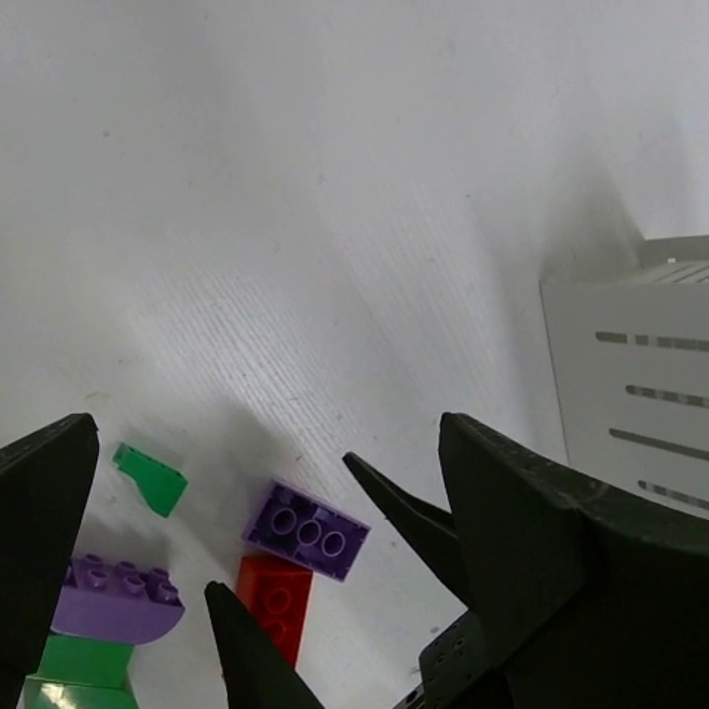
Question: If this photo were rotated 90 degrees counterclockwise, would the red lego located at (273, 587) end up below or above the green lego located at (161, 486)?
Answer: above

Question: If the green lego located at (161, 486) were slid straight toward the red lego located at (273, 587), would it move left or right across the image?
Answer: right

